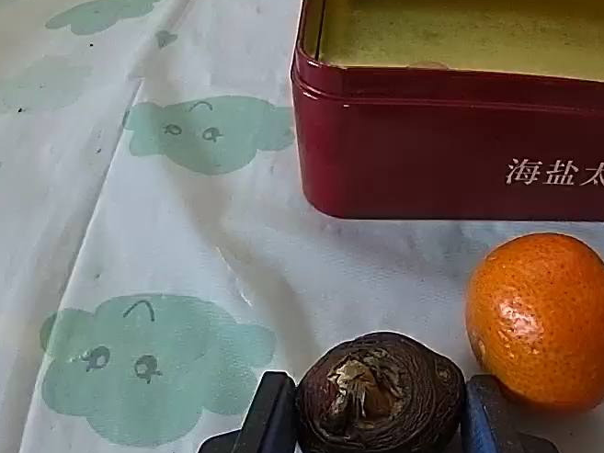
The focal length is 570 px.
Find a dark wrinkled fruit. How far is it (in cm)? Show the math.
Location: (379, 422)
Edge pixels: (300, 384), (454, 434)
Apparent size = sqrt((454 - 300)^2 + (434 - 384)^2) = 162 px
True size: about 3.3 cm
Distance = focal length * true size / apparent size = 570 * 3.3 / 162 = 11.6 cm
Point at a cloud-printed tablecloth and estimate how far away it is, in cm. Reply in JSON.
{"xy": [6, 264], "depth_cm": 15.4}
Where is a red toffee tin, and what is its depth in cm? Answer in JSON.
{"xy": [558, 163], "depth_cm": 15.3}
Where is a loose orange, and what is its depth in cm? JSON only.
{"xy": [549, 323], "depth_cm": 10.7}
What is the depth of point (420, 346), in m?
0.117
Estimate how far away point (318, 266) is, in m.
0.158
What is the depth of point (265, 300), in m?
0.150
